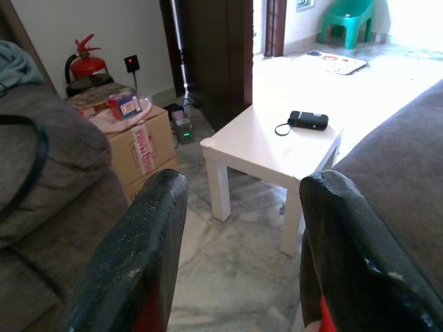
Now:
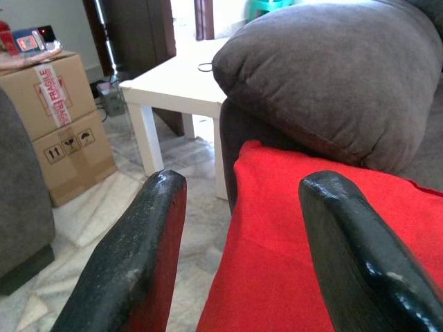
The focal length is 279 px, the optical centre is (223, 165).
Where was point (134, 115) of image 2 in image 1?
[210, 170]
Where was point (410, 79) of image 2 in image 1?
out of view
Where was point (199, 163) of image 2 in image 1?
[264, 208]
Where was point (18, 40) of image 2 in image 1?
[121, 106]
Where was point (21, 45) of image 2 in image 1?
[123, 110]
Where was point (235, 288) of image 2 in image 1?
out of view
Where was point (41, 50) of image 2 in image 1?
[138, 111]
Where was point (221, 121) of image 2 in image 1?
[306, 239]
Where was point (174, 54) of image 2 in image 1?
[251, 103]
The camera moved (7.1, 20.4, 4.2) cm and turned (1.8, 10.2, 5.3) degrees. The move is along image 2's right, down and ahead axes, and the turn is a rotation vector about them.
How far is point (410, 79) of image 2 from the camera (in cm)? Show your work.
In image 1: out of view, so can't triangulate
Estimated depth ≈ 34.6 cm
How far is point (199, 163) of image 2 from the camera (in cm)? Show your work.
In image 1: (264, 208)
Lens distortion: small
With the camera's turn undone = (264, 208) rotated by (-1.8, -10.2, -5.3) degrees = (218, 215)
Disparity in y = 215 - 163 = 52 px
Pixels from centre = 215 - 165 = 50 px
Depth = (focal length × move down - pixels from centre × move ahead) / disparity = (279 × 20.4 - 50 × 4.2) / 52 = (5691.6 - 210) / 52 = 5481.6 / 52 = 105.4 cm
